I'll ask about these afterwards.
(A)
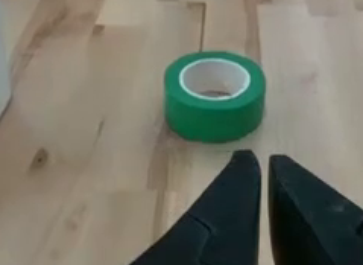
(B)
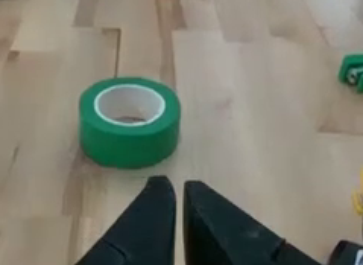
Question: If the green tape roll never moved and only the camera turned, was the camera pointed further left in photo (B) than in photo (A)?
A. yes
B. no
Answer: B

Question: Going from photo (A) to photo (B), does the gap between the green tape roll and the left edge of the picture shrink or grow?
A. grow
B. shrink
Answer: B

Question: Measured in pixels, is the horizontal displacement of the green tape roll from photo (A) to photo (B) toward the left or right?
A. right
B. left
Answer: B

